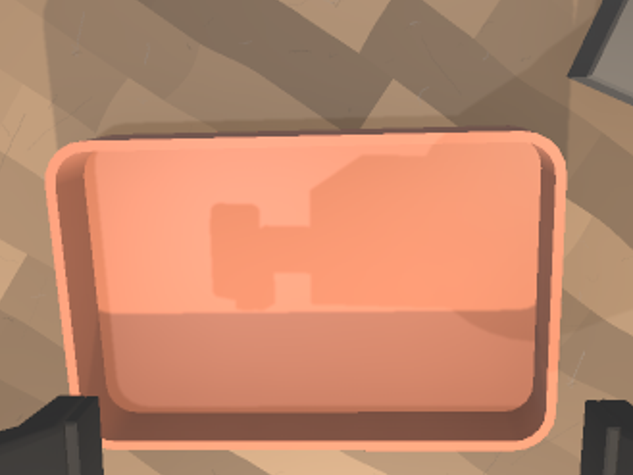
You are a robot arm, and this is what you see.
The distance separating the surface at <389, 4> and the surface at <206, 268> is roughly 9.5 cm.
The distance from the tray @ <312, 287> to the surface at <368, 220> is 2.7 cm.
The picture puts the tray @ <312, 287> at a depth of 25.5 cm.
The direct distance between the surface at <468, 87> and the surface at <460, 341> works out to 7.7 cm.
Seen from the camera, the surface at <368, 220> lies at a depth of 24.9 cm.
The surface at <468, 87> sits 24.2 cm from the camera.
